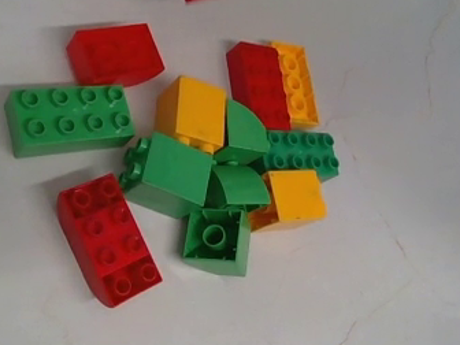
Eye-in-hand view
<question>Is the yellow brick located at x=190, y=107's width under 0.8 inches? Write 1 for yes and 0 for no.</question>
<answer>0</answer>
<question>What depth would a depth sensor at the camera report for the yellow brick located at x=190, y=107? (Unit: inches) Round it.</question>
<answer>12</answer>
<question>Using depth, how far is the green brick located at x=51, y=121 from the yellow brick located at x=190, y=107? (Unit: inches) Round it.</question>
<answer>3</answer>
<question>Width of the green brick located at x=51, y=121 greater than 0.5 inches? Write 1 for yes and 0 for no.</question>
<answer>1</answer>
